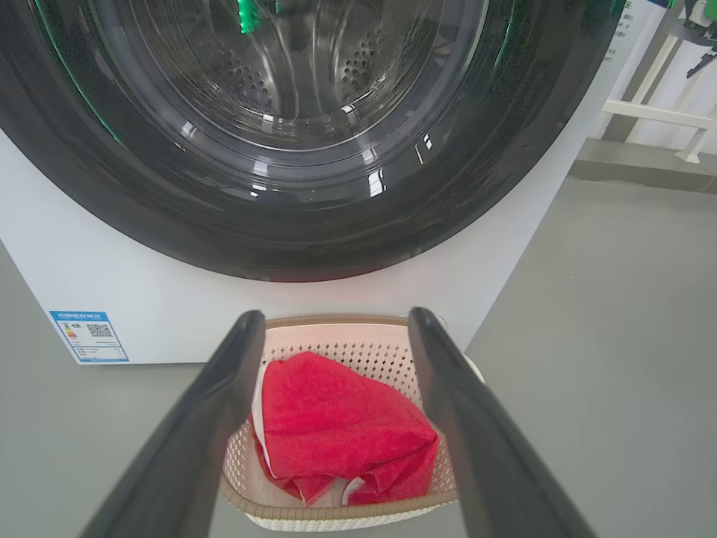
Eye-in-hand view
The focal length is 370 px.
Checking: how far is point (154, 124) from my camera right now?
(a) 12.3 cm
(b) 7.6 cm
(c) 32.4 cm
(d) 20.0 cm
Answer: (c)
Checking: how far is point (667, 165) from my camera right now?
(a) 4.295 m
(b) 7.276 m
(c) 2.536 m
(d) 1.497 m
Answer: (d)
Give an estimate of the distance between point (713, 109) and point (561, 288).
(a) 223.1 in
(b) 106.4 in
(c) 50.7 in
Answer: (c)
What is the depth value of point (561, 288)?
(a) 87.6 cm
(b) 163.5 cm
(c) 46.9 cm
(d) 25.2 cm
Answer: (a)
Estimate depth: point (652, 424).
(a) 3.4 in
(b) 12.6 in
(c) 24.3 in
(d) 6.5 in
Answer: (c)
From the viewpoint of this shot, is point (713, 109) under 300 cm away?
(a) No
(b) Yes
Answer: (b)
